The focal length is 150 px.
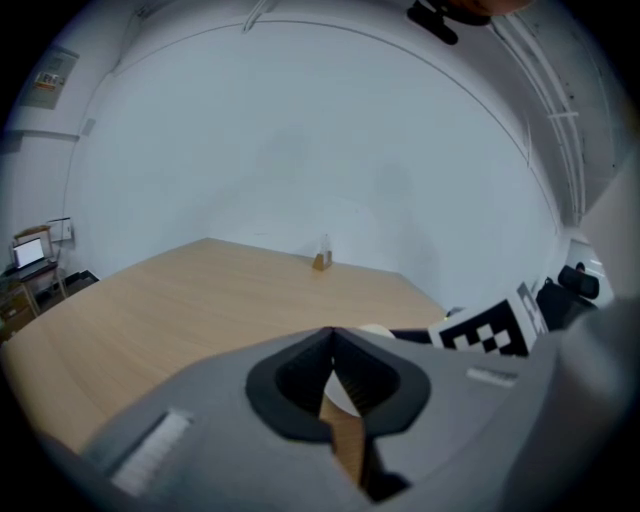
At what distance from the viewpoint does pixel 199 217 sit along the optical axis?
55.7cm

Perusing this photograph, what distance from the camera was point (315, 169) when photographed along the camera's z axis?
0.565 m

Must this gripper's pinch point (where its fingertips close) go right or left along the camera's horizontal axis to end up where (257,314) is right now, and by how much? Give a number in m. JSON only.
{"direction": "left", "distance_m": 0.135}

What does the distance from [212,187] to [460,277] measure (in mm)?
1492

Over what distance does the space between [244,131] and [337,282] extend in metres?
0.716

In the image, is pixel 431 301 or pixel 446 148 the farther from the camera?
pixel 446 148

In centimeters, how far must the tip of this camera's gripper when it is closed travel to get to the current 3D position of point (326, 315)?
22.3

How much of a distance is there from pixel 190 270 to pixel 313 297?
33.5cm

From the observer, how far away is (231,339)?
0.645ft

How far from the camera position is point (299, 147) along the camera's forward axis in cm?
53.3

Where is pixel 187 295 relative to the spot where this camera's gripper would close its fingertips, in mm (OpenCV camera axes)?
(-286, 29, 132)

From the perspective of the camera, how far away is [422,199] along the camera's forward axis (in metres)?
0.639

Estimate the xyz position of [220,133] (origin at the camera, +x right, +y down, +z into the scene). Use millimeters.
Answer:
(-445, -527, 471)

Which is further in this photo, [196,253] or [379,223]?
[379,223]

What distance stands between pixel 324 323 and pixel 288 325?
0.242ft

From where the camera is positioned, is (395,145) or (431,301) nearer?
(431,301)

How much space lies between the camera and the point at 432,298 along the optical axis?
2.670 ft

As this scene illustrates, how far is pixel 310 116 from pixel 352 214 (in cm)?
46.1

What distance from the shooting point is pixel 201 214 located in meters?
0.555

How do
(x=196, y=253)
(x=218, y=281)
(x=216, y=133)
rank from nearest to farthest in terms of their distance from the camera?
(x=218, y=281)
(x=196, y=253)
(x=216, y=133)

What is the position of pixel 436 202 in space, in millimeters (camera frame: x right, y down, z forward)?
(581, -271, 648)

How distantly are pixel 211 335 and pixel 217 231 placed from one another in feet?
1.783

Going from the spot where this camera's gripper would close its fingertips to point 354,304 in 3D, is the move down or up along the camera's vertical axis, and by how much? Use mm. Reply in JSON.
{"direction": "down", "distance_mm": 78}

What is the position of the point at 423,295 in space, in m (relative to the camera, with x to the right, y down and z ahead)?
(0.404, 0.164, 0.534)

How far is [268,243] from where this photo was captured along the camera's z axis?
62.6 cm

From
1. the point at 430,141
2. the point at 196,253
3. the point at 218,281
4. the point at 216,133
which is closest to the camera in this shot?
the point at 218,281

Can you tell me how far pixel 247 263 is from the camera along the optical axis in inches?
17.79
